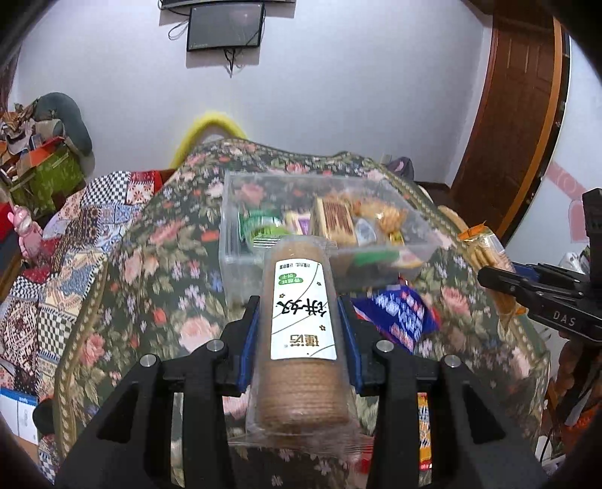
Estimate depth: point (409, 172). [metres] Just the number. 1.440
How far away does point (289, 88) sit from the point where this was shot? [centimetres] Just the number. 114.3
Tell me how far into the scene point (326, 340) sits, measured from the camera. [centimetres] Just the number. 8.5
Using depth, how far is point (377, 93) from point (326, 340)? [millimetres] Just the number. 1657
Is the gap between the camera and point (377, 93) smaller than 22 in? No.
